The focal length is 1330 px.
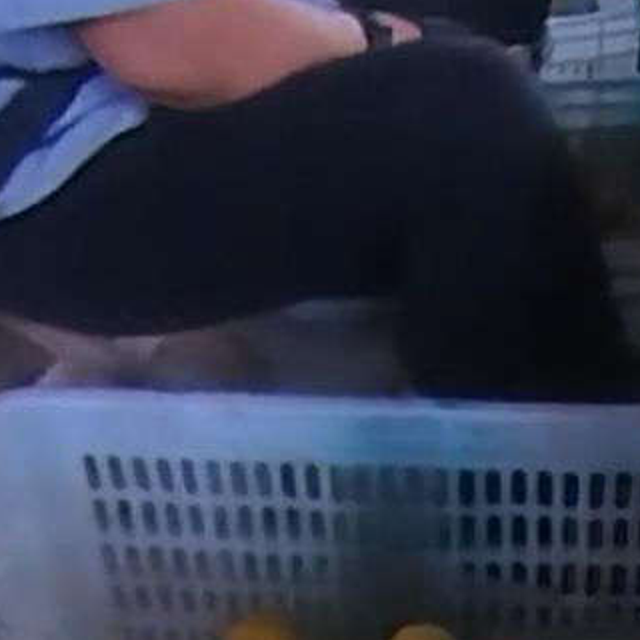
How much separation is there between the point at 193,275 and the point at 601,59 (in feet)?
2.526

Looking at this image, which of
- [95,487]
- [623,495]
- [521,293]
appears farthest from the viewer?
[521,293]

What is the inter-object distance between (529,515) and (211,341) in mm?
572

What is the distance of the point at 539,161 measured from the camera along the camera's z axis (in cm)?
94.7

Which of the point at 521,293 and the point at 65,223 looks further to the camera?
the point at 521,293

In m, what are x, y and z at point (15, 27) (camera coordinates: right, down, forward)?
(-0.221, -0.213, 1.010)

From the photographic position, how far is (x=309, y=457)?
0.863 meters

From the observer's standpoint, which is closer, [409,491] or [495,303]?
[409,491]

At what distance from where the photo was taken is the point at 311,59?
35.84 inches

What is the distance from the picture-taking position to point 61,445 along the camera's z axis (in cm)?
90.8

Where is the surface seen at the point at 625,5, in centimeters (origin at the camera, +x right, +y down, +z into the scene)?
(34.9, -36.0, 152.1)

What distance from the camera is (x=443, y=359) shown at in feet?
4.382

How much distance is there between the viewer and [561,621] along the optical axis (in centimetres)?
92.1

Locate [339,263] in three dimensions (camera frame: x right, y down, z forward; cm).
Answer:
(1.9, -5.5, 129.9)

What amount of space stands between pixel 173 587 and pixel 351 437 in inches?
7.94

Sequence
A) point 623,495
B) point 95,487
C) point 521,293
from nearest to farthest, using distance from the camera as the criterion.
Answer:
point 623,495 < point 95,487 < point 521,293

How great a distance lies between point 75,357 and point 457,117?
411 millimetres

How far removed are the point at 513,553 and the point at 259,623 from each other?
0.638 feet

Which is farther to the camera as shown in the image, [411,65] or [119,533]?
[119,533]

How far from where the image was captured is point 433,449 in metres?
0.848

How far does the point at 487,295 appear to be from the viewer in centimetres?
121.7

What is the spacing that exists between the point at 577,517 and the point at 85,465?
1.088 ft

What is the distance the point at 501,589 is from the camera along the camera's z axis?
2.990 ft
